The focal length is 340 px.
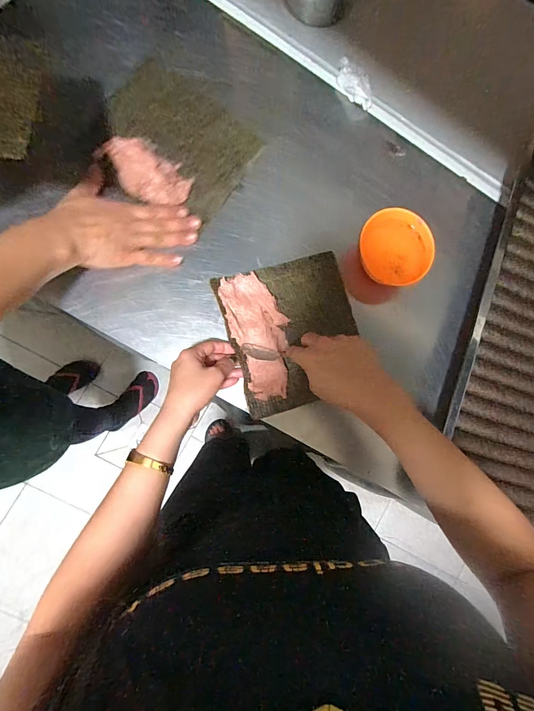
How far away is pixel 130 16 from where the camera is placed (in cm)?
55.5

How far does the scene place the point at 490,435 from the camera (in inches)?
18.62

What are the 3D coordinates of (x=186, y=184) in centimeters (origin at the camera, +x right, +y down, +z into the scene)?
(-10.6, -22.7, 50.2)

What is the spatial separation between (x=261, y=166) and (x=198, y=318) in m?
0.240

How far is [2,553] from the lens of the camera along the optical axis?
1169 millimetres

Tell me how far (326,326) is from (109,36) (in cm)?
49.8

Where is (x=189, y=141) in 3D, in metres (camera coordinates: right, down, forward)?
(-0.105, -0.292, 0.522)

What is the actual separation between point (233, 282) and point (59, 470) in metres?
1.118

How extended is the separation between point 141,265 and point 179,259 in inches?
1.94

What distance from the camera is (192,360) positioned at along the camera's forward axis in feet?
1.378

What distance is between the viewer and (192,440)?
49.67 inches

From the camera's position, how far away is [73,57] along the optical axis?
1.699 ft

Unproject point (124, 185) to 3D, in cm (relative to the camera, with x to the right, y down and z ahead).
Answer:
(-18.4, -21.7, 49.1)

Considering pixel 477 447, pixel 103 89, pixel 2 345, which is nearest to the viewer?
pixel 477 447

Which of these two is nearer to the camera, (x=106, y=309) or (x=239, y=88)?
(x=106, y=309)

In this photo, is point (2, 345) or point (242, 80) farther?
point (2, 345)

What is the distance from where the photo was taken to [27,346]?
1246 millimetres

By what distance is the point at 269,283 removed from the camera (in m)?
0.504

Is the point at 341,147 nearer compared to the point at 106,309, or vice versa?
the point at 106,309

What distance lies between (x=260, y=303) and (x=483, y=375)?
13.45 inches

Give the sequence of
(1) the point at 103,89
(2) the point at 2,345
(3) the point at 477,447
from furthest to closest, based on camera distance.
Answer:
(2) the point at 2,345
(1) the point at 103,89
(3) the point at 477,447

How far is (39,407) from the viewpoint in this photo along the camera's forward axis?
70.1 centimetres

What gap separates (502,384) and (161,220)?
534mm
